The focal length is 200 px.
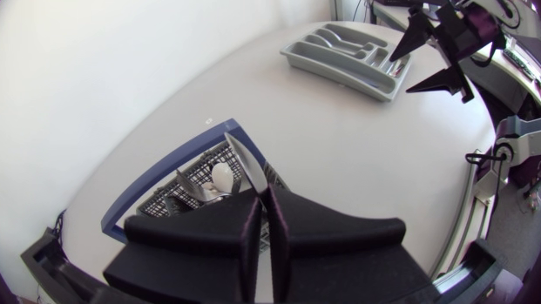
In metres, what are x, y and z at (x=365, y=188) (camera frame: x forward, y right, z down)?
(0.327, 0.172, 0.069)

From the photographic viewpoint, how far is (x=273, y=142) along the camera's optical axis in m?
0.431

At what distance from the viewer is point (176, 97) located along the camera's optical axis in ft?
2.116

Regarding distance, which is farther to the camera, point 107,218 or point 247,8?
point 247,8

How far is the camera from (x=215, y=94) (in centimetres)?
58.9

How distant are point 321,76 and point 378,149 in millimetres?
278

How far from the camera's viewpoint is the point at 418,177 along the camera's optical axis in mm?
305

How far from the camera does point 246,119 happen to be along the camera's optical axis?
1.607 feet

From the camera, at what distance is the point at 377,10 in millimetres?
867

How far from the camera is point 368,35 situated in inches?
20.88

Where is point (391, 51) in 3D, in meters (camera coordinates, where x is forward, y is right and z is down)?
(0.472, 0.382, -0.302)

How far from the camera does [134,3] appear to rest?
1.233 feet

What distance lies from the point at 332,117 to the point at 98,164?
2.713 ft

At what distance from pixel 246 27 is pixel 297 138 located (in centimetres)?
61.3

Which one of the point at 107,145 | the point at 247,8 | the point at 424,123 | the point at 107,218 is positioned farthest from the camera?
the point at 247,8

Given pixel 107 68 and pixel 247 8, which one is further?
pixel 247 8

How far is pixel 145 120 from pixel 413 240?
83.4 centimetres

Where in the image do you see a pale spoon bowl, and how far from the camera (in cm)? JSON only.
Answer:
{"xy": [220, 176], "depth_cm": 23.3}
